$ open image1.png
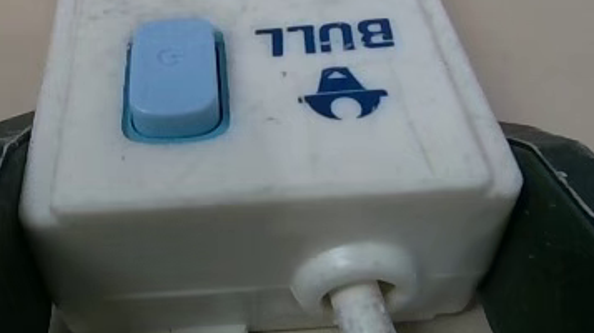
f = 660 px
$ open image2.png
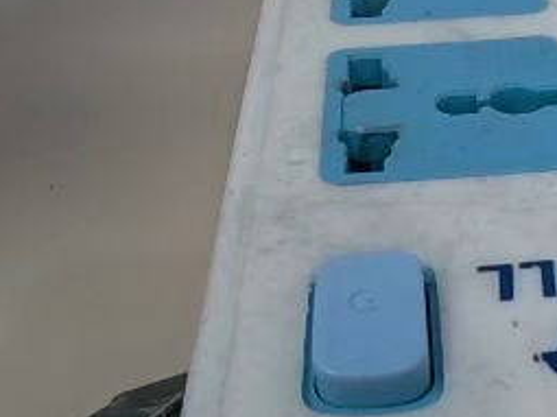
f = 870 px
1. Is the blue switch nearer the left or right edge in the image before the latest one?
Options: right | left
left
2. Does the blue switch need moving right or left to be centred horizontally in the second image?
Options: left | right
left
